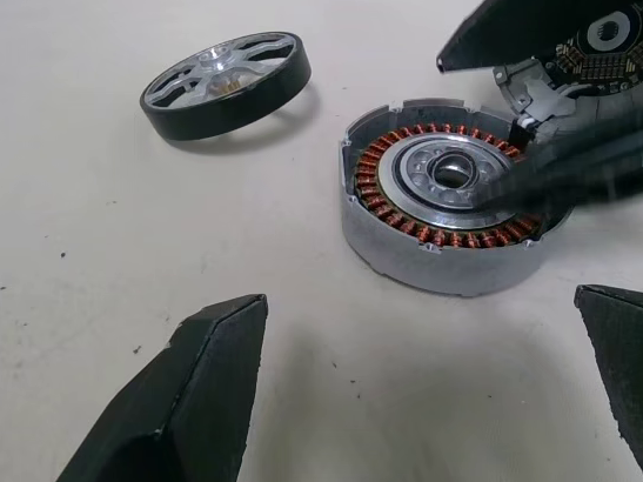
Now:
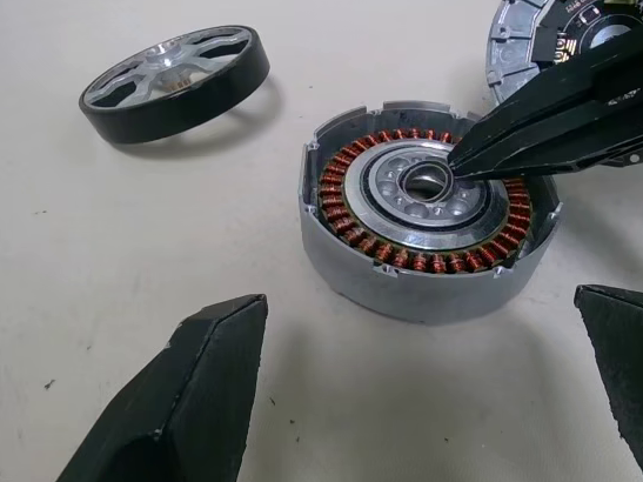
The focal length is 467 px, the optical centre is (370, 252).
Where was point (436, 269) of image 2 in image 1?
[471, 246]
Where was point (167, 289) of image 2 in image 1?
[228, 270]
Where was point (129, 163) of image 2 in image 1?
[185, 159]
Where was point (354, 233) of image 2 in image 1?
[394, 218]
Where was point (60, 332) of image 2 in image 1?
[138, 306]
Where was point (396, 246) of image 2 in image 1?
[433, 228]
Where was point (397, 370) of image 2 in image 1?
[438, 339]
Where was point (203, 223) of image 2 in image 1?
[256, 212]
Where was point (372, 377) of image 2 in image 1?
[415, 345]
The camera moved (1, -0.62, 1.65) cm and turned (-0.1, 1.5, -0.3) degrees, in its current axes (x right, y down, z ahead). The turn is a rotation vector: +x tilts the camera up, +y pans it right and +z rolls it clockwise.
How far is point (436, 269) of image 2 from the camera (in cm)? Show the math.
In image 1: (471, 246)
Lens distortion: small
With the camera's turn undone = (471, 246) rotated by (0.1, -1.5, 0.3) degrees = (458, 246)
Shift in y = 246 - 269 = -23 px
Pixels from centre = 246 - 252 = -6 px
Depth = (focal length * move down - pixels from centre * move ahead) / shift = (467 * (-0.62) - (-6) * 1.65) / (-23) = (-289.54 - (-9.9)) / (-23) = -279.64 / (-23) = 12.2 cm
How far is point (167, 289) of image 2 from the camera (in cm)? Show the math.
In image 1: (228, 270)
Lens distortion: small
With the camera's turn undone = (228, 270) rotated by (0.1, -1.5, 0.3) degrees = (214, 269)
Shift in x = 214 - 167 = 47 px
Pixels from centre = 214 - 370 = -156 px
Depth = (focal length * move right - pixels from centre * move ahead) / shift = (467 * 1 - (-156) * 1.65) / 47 = (467 - (-257.4)) / 47 = 724.4 / 47 = 15.4 cm
